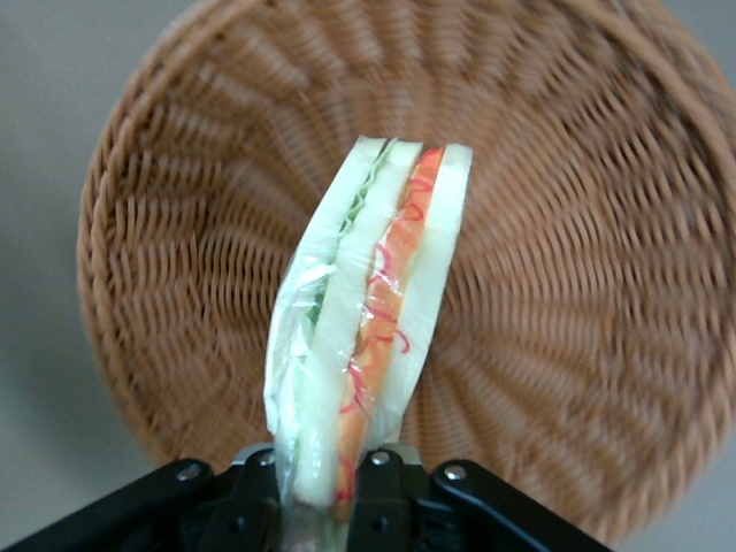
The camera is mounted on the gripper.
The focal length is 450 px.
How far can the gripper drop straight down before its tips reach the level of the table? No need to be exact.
Roughly 93mm.
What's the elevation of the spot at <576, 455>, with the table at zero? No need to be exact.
Roughly 33mm.
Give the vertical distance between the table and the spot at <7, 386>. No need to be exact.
Roughly 0mm.
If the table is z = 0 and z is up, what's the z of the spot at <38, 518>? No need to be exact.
Roughly 0mm.
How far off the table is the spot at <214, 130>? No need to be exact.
Roughly 28mm.
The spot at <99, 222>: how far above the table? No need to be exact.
Roughly 57mm.
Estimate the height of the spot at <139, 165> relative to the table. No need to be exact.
Roughly 48mm.
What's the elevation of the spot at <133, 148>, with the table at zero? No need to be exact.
Roughly 52mm.
